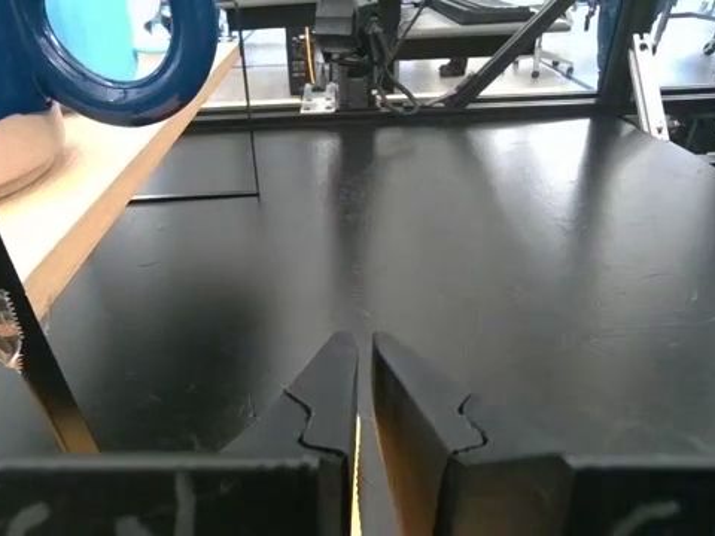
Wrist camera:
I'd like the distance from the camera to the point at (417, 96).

30.0 in

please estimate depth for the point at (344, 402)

2.8 in

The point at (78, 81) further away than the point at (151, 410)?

no

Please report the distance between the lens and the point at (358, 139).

25.4 in

